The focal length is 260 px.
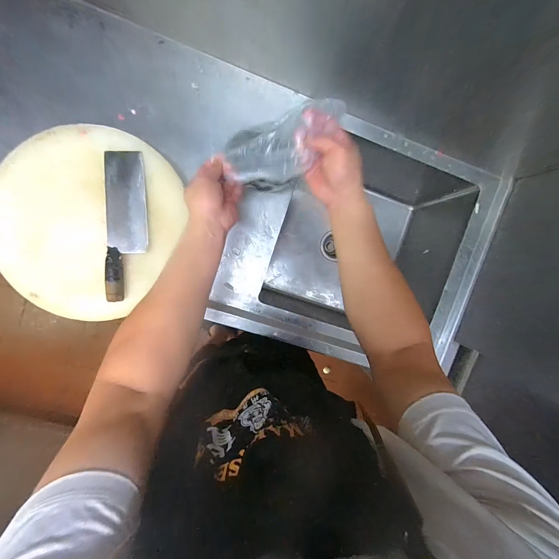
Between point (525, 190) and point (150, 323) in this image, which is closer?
point (150, 323)

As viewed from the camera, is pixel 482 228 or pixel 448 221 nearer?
pixel 482 228

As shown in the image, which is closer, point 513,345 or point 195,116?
point 195,116

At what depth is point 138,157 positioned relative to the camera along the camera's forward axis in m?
0.524

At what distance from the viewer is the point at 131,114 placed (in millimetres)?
556

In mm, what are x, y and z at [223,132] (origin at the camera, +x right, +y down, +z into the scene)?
(-126, -329, 582)

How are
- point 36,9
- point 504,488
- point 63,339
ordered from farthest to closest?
point 63,339 → point 36,9 → point 504,488

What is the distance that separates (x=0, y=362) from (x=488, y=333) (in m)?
2.048

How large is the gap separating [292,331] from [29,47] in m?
0.794

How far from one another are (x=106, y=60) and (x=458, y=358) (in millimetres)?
1046

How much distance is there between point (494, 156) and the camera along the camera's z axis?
632mm

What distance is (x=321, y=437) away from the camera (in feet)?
1.014

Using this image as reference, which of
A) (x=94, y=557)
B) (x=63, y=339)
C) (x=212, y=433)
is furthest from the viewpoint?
(x=63, y=339)

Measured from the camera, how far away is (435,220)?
759 mm

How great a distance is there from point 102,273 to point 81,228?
0.329ft

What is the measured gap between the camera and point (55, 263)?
524mm

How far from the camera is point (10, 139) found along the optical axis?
54.1cm

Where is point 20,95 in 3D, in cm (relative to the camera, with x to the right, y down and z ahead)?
(-52.4, -37.1, 52.6)

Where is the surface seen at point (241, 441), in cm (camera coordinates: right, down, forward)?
(-4.1, 17.5, 28.2)

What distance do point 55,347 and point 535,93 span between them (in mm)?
1939

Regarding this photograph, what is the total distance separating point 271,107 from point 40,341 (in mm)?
1522

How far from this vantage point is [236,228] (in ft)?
1.998

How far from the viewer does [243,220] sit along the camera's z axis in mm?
604
